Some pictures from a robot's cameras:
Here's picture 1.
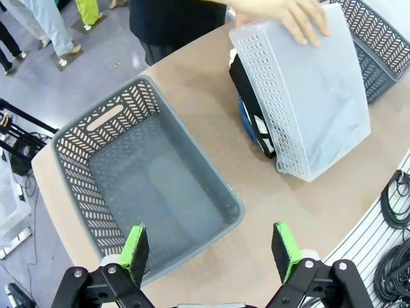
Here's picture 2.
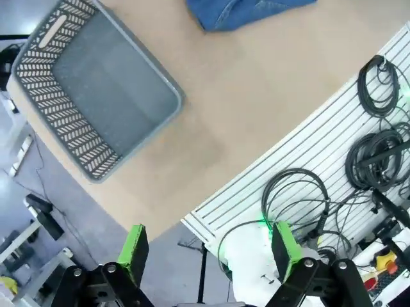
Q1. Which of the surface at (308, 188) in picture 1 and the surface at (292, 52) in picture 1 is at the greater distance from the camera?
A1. The surface at (308, 188) in picture 1.

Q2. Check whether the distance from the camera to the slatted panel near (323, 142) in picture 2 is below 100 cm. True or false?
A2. True.

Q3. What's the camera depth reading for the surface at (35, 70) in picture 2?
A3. 38.4 cm.

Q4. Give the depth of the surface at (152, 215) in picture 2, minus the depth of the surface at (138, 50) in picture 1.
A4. -118.5 cm.

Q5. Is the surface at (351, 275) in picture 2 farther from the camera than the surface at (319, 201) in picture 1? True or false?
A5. False.

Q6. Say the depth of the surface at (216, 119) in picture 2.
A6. 45.8 cm.

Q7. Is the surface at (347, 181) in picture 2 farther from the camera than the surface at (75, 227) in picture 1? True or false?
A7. True.

